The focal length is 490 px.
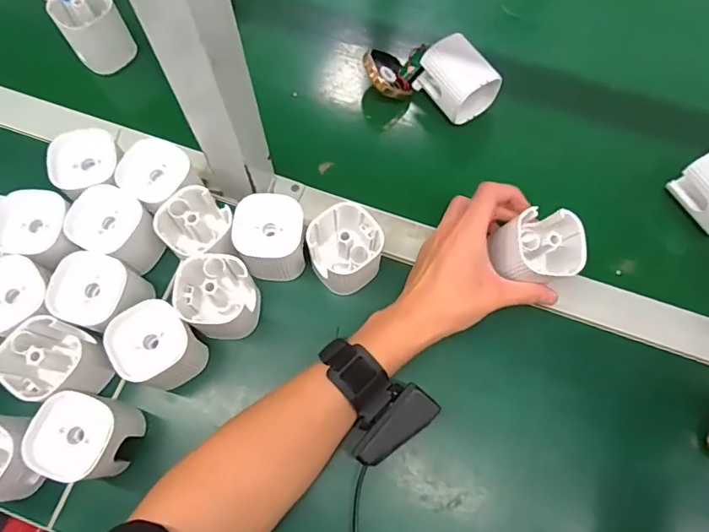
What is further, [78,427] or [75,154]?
[75,154]

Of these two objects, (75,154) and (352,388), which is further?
(75,154)

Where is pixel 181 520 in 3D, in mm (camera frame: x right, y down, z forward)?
(-107, 157, 304)

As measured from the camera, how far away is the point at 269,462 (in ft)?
1.106

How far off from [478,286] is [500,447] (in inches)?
5.21

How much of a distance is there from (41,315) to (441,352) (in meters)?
0.307

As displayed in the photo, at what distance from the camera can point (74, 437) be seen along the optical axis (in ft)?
1.144

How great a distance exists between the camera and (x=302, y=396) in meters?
0.361

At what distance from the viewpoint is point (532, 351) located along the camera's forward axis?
405 millimetres

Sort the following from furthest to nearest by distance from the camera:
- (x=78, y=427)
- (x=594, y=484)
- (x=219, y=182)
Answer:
(x=219, y=182)
(x=594, y=484)
(x=78, y=427)

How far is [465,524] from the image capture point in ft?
1.248

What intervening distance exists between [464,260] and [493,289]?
32 millimetres

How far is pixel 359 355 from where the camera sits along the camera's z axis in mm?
364

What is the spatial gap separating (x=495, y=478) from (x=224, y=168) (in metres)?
0.331

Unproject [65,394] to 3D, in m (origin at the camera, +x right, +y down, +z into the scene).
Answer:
(-0.209, 0.093, 0.356)

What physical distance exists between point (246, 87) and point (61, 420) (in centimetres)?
27.0

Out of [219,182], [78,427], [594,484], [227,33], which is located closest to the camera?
[227,33]

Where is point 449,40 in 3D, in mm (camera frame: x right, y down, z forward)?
(89, -211, 462)

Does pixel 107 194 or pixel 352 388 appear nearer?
pixel 352 388

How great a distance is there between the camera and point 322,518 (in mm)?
382

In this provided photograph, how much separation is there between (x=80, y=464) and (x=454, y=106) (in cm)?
42.5

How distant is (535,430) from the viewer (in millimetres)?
398

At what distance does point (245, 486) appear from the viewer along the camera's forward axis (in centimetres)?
32.7
